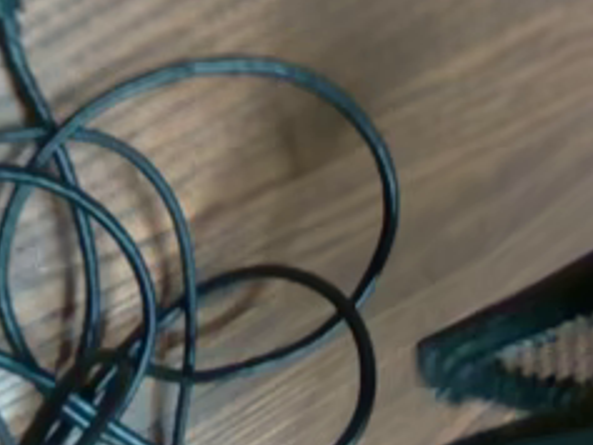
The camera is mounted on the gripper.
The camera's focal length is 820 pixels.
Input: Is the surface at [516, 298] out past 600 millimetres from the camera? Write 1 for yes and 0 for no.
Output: 0
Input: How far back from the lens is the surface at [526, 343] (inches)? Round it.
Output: Approximately 10 inches
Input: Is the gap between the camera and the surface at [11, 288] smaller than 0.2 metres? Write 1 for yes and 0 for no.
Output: 0
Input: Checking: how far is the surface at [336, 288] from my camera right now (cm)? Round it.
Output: Approximately 31 centimetres
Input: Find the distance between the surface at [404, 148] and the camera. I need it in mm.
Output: Approximately 337 millimetres
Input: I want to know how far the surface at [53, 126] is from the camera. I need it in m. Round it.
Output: Approximately 0.23 metres
